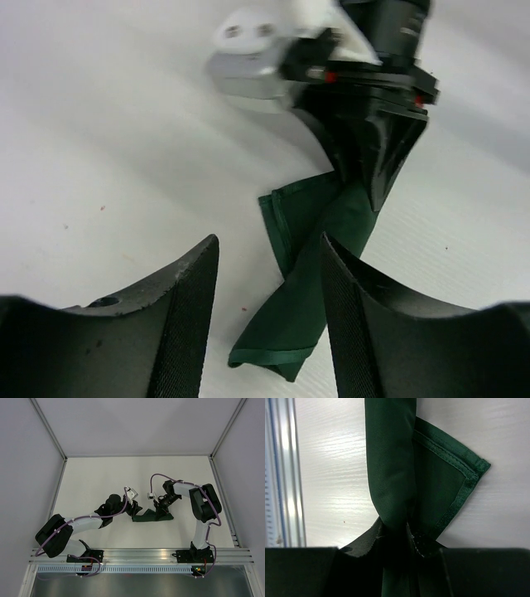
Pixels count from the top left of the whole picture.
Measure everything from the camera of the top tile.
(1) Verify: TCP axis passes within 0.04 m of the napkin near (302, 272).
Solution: no
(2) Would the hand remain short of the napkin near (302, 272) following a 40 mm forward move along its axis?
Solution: no
